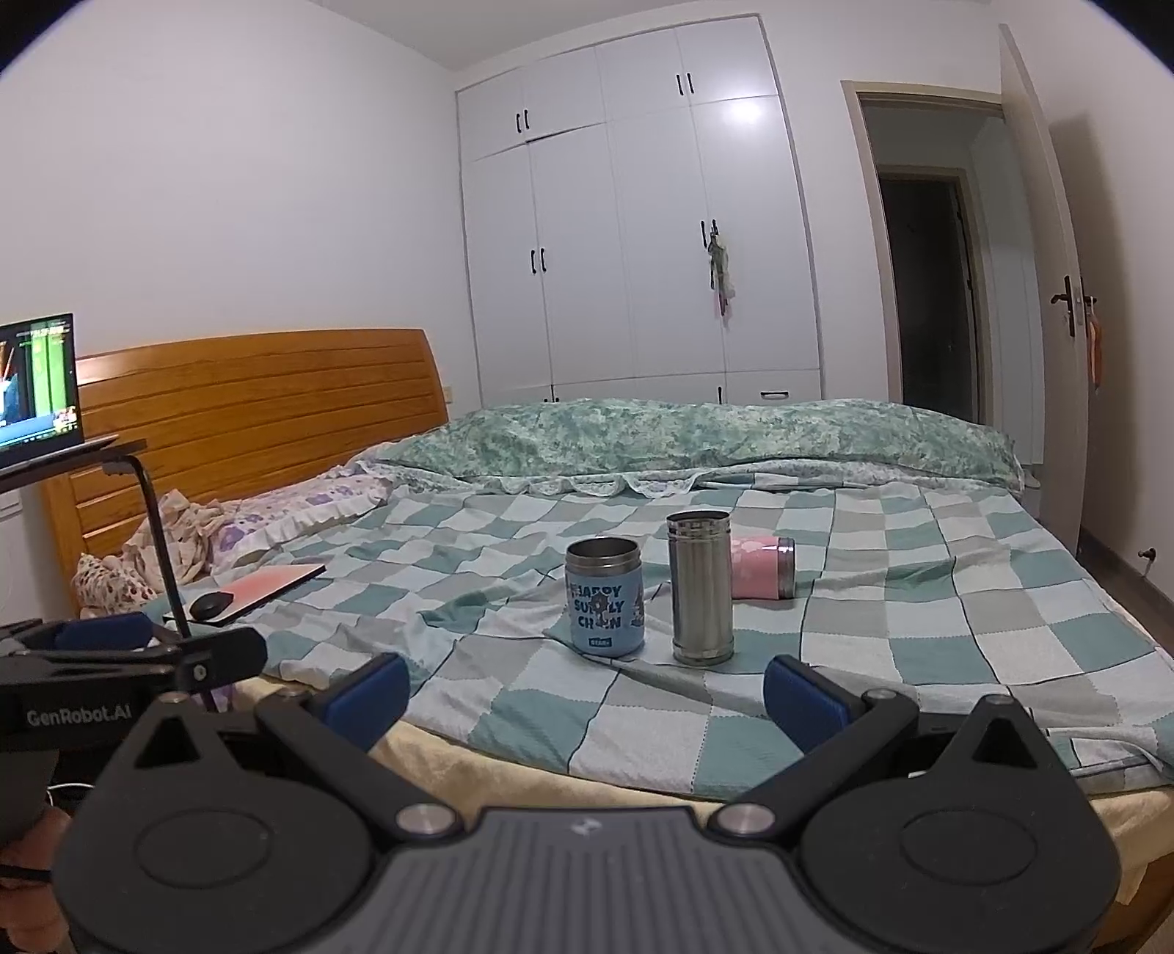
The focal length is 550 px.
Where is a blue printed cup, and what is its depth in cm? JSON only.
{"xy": [606, 604], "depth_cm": 53.7}
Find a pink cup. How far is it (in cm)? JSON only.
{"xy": [763, 565], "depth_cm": 62.2}
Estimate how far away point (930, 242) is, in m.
2.769
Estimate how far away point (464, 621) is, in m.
0.658
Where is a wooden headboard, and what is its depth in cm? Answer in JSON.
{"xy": [257, 419], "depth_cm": 145.7}
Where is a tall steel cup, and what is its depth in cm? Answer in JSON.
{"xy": [700, 587], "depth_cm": 51.4}
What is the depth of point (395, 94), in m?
1.917
